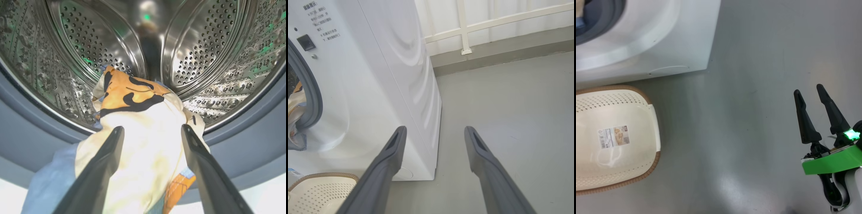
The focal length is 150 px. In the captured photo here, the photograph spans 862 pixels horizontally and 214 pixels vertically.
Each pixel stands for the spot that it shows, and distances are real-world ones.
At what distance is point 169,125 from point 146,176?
0.165 ft

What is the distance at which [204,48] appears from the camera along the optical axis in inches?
14.95

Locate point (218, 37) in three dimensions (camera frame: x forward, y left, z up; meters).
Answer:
(0.362, -0.201, 0.186)

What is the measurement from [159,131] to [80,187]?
0.082m

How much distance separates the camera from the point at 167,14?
34.0cm

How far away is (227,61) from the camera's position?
0.375 m

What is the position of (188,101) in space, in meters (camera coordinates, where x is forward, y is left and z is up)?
(0.430, -0.138, 0.018)

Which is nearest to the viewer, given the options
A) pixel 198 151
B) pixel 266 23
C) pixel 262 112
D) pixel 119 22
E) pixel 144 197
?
pixel 198 151

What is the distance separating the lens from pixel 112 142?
0.090 m

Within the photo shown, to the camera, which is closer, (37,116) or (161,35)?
(37,116)

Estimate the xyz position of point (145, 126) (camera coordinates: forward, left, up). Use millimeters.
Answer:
(134, -3, -18)

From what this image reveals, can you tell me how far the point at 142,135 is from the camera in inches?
5.06

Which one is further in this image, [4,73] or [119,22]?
[119,22]

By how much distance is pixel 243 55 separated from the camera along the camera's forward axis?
1.072ft

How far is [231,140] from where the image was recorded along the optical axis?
147 mm

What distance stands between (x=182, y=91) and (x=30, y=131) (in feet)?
1.266

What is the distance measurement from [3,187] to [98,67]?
35.2 centimetres

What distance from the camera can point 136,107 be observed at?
15.4 cm

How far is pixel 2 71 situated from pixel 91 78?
0.303 m

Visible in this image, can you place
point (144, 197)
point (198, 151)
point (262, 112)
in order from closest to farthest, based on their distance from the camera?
point (198, 151), point (144, 197), point (262, 112)

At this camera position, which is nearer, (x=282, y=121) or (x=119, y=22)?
(x=282, y=121)

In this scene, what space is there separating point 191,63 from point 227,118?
278mm

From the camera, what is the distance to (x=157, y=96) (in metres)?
0.167
